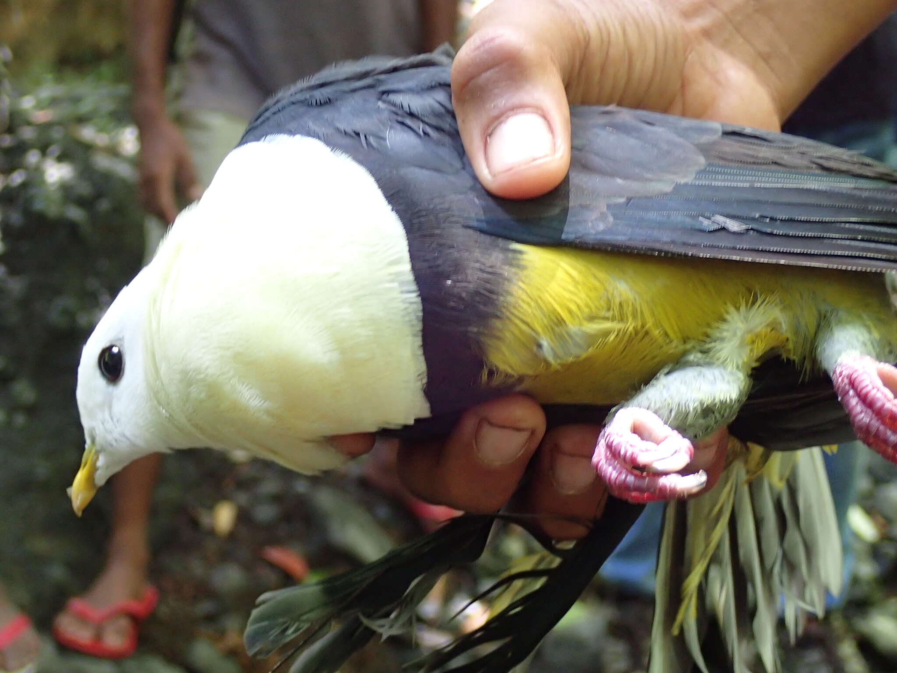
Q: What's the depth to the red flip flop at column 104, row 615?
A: 1.677 meters.
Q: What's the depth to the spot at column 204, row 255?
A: 1.046 meters.
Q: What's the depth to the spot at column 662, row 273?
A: 1.046 meters.
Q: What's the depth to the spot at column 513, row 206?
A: 1.043 meters.
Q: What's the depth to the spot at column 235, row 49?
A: 1.710 meters.
